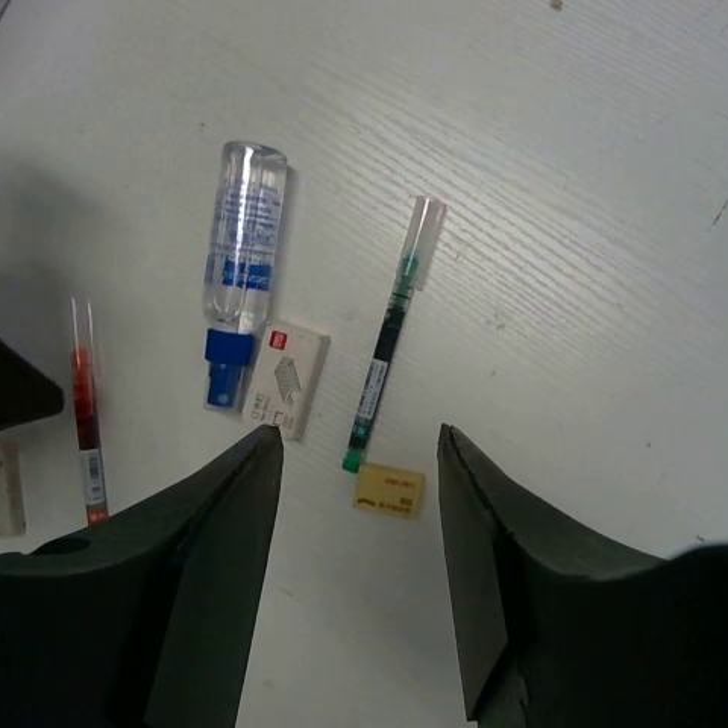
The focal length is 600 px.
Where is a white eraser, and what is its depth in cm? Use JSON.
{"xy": [290, 357], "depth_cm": 29.4}
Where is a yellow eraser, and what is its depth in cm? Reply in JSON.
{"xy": [392, 492], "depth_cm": 29.3}
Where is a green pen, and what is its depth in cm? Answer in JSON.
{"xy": [429, 211], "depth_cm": 29.0}
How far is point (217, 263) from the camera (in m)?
0.285
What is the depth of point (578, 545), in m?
0.077
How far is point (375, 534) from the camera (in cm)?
30.7
